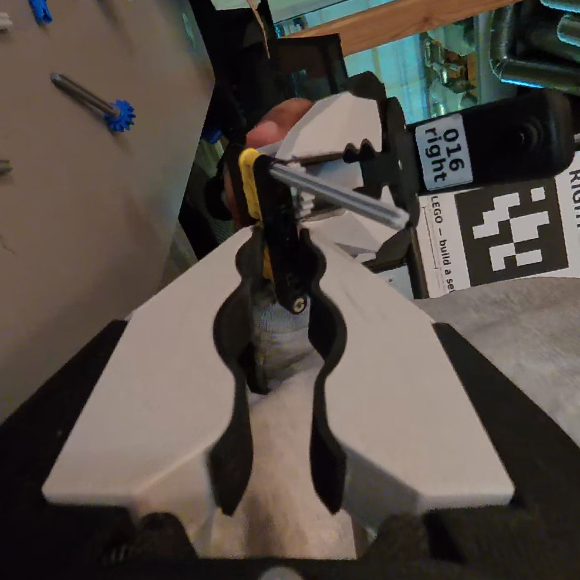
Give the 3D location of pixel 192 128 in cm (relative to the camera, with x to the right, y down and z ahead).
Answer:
(-7.7, -13.0, 37.1)

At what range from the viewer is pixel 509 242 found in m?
0.743

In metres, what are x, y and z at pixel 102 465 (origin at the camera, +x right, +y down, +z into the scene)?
(-0.027, 0.025, 0.069)

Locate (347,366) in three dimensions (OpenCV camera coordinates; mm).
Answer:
(11, 13, 85)

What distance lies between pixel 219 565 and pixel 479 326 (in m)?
0.301

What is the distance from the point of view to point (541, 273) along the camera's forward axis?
0.746m

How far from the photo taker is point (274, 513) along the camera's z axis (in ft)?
0.623

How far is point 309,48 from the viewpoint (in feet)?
7.597

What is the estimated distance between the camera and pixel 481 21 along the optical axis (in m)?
3.840

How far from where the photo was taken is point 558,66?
3281 mm

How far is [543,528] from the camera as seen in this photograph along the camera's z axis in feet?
0.203

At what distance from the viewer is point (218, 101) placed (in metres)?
2.080

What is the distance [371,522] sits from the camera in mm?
75
